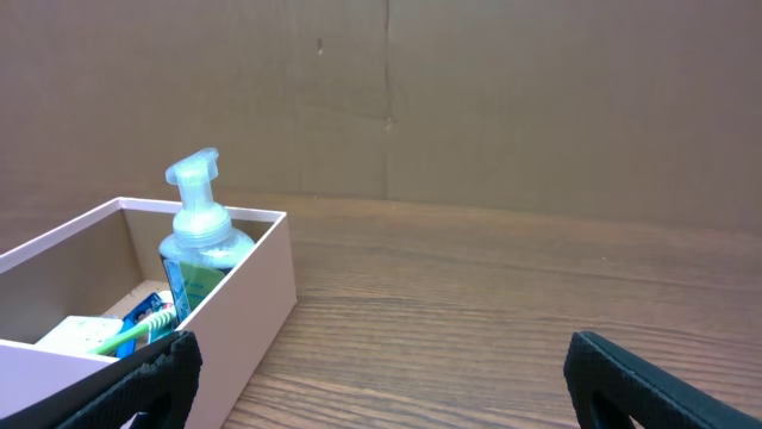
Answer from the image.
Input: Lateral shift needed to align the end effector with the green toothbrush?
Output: left: 183 millimeters
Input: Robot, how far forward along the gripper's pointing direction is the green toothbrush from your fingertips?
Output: 185 millimeters
